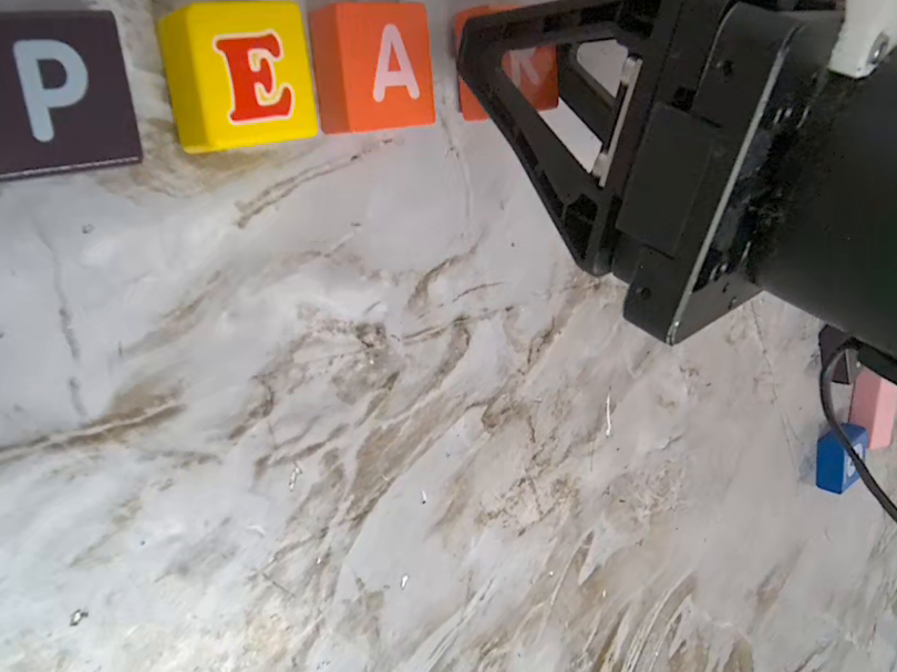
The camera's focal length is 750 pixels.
[request] The block at (x=232, y=47): how wide?
[reply] 3.2cm
[request] What's the distance to the block at (x=232, y=47) from the camera position?
[reply] 16.5cm
